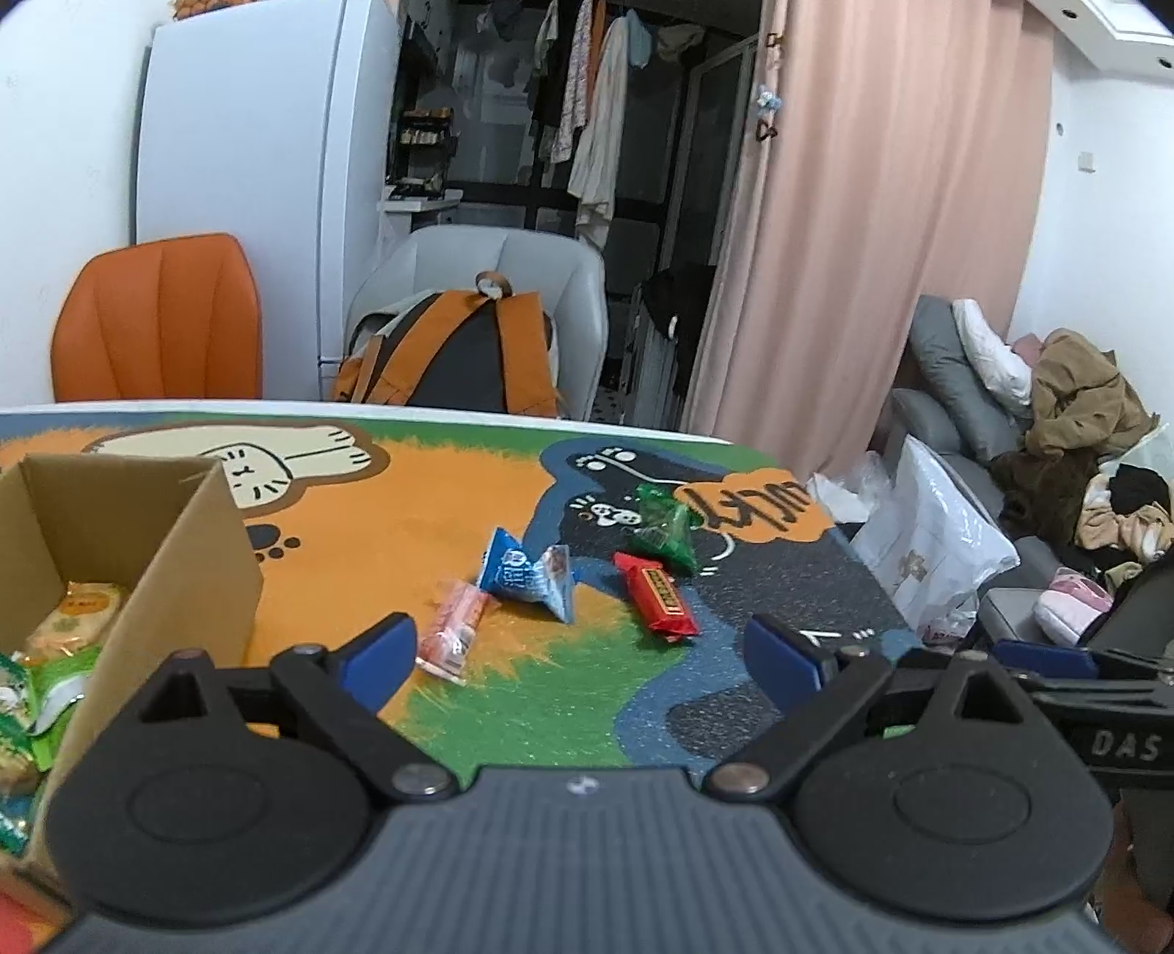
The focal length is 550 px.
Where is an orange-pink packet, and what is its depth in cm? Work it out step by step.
Position in the image: (452, 635)
Edge pixels: (432, 622), (475, 638)
Span in the image = √((475 - 432)² + (638 - 622)²) = 46 px
Physical span ≈ 2.3 cm
Depth = focal length · physical span / span in the image = 550 · 2.3 / 46 = 27.5 cm
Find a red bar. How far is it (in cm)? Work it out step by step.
Position in the image: (657, 595)
Edge pixels: (633, 605), (674, 584)
Span in the image = √((674 - 633)² + (605 - 584)²) = 46 px
Physical span ≈ 2.7 cm
Depth = focal length · physical span / span in the image = 550 · 2.7 / 46 = 32.3 cm
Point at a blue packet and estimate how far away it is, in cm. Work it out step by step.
Position in the image: (525, 569)
Edge pixels: (483, 562), (573, 586)
Span in the image = √((573 - 483)² + (586 - 562)²) = 93 px
Physical span ≈ 5.4 cm
Depth = focal length · physical span / span in the image = 550 · 5.4 / 93 = 31.9 cm
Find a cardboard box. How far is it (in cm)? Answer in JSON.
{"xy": [184, 544], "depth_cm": 17.1}
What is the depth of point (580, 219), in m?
2.41
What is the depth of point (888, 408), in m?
1.88
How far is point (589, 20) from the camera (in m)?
1.78
